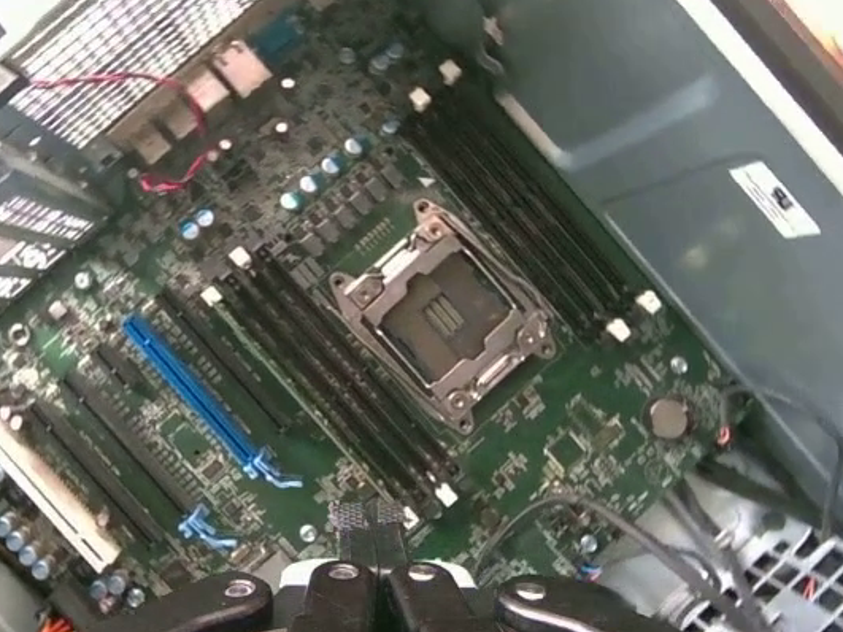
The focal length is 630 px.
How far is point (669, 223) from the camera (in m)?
0.272
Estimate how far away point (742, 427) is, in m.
0.336
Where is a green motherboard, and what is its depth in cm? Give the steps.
Position in the image: (373, 150)
Edge pixels: (121, 568), (554, 173)
Span in pixels = sqrt((554 - 121)**2 + (568 - 173)**2) = 586 px
Physical span ~ 29.3 cm
Depth = focal length * physical span / span in pixels = 630 * 29.3 / 586 = 31.5 cm
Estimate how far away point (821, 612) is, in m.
0.284
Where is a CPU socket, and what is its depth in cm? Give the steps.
Position in the image: (451, 319)
Edge pixels: (389, 252), (504, 375)
Span in pixels = sqrt((504 - 389)**2 + (375 - 252)**2) = 168 px
Physical span ~ 8.3 cm
Depth = focal length * physical span / span in pixels = 630 * 8.3 / 168 = 31.1 cm
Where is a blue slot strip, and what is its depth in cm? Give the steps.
Position in the image: (253, 459)
Edge pixels: (124, 323), (282, 486)
Span in pixels = sqrt((282 - 124)**2 + (486 - 323)**2) = 227 px
Physical span ~ 10.8 cm
Depth = focal length * physical span / span in pixels = 630 * 10.8 / 227 = 30.0 cm
